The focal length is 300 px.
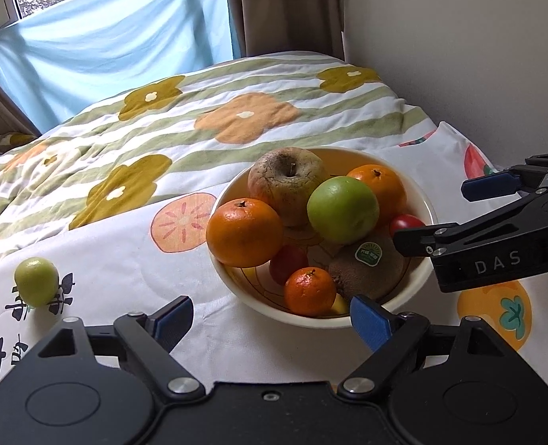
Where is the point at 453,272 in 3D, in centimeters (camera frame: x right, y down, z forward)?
(8.3, 2.2, 11.8)

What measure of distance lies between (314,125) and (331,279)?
2.036 feet

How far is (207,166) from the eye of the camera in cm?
66.1

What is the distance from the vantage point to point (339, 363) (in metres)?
0.20

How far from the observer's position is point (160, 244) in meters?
0.29

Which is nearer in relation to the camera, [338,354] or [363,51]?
[338,354]

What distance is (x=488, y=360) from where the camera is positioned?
0.196 ft

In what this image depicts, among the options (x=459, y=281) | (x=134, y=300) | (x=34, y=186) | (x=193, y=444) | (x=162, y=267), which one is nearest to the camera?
(x=193, y=444)

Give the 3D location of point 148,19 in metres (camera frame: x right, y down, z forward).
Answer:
(-0.605, -0.996, 1.104)

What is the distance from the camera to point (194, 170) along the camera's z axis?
2.142 feet

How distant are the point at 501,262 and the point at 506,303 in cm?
16.3

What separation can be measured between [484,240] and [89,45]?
1653 millimetres

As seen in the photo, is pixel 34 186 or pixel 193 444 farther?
pixel 34 186

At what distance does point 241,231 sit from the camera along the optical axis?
20.7 centimetres

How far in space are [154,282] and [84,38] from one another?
1.49 metres

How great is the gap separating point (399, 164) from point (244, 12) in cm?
120.6

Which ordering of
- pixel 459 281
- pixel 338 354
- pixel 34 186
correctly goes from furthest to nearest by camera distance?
pixel 34 186 → pixel 338 354 → pixel 459 281

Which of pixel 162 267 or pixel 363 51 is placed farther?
pixel 363 51

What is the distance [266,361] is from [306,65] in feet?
3.61

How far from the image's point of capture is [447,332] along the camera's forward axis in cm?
8.5

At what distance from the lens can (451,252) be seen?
117mm

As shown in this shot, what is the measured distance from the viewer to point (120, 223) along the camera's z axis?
0.32 meters

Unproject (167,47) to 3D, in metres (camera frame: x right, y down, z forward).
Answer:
(-0.532, -0.886, 1.239)
